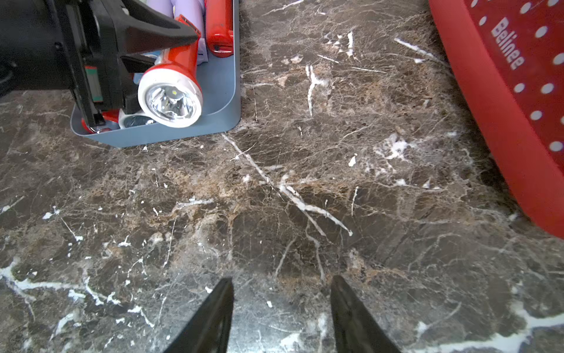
How far back from the lens is the surface at (298, 172)?
8.2 inches
Which object has the greater depth, the surface at (219, 185) or the surface at (168, 53)?
the surface at (219, 185)
What is the depth value of the surface at (450, 207)?
7.1 inches
Of the surface at (466, 166) and the surface at (58, 156), which one is farther from the camera?
the surface at (58, 156)
